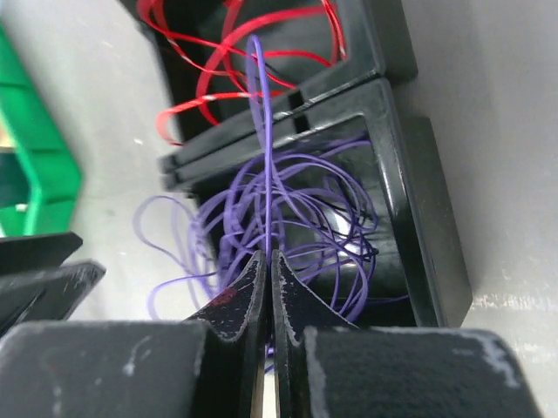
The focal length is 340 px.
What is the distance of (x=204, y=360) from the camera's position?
3.2 cm

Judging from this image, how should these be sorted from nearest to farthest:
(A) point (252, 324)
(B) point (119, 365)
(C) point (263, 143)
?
(B) point (119, 365) < (A) point (252, 324) < (C) point (263, 143)

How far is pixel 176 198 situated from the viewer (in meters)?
0.334

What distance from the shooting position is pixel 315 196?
22.4 centimetres

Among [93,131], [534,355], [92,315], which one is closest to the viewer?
[534,355]

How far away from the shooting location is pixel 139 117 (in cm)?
34.5

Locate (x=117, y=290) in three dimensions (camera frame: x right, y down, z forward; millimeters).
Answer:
(-225, 110, 473)

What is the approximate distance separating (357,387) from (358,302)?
185mm

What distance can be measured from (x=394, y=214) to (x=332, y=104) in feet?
0.146

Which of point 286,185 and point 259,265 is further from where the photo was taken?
point 286,185

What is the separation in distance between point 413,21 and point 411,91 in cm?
3.3

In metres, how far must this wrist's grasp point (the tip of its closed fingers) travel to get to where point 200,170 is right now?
0.061

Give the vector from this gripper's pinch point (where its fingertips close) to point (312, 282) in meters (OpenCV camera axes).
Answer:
(0.027, 0.030, 0.093)

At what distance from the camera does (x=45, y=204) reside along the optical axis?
1.459 feet

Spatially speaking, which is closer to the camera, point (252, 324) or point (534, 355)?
point (252, 324)

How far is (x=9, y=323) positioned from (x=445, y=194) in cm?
26.5

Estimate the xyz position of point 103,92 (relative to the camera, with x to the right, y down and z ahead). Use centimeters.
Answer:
(-19.8, -13.5, 38.2)

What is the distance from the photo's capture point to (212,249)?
242 mm

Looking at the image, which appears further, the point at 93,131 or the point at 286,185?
the point at 93,131

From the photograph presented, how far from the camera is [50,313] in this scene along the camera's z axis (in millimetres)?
224

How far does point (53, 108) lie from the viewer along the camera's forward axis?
0.480m

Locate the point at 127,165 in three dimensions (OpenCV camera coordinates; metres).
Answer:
(-0.169, -0.052, 0.380)

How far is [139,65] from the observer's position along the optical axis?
327mm

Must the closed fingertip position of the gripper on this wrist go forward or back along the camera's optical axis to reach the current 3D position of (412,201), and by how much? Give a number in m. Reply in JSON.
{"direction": "back", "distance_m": 0.037}

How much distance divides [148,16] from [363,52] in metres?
0.174

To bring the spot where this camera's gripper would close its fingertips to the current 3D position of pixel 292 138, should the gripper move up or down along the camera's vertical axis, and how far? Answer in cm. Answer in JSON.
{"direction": "up", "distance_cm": 4.9}

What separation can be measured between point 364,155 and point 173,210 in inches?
8.46
